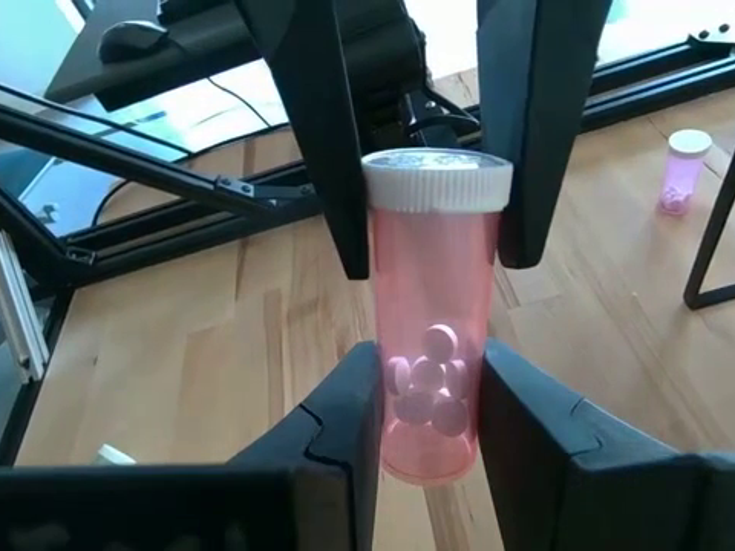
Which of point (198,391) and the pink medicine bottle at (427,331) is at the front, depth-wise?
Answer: pink medicine bottle at (427,331)
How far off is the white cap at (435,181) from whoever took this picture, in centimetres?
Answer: 7.9
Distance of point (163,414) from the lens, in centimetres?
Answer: 38.7
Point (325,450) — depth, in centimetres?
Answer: 6.1
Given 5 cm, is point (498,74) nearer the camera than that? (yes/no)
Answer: No
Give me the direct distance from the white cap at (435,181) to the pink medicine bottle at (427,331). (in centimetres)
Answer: 2.7
